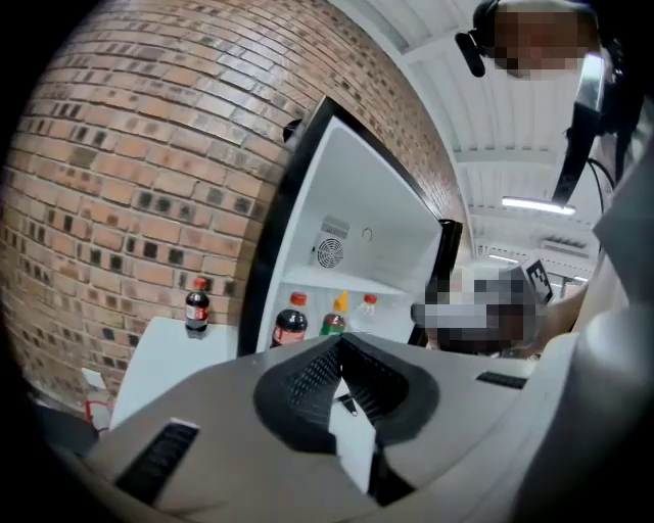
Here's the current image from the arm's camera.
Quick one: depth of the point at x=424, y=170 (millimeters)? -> about 957 mm
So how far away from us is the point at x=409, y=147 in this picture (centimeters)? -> about 79.1 cm
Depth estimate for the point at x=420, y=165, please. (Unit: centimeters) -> about 91.0 cm
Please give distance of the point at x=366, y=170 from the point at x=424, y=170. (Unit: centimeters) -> about 107.4 cm
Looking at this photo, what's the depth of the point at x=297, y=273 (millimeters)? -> about 255 mm
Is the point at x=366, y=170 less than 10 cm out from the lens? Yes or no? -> no
